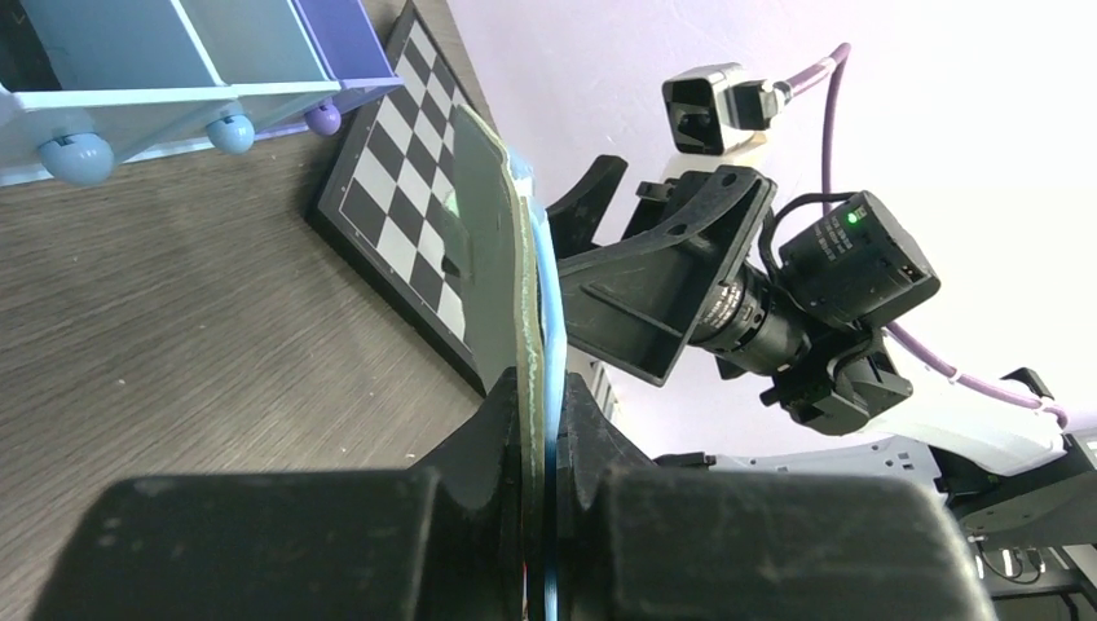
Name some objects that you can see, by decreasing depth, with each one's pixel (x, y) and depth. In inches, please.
black and white checkerboard: [380, 206]; 14.9 in
blue drawer organizer: [135, 80]; 8.2 in

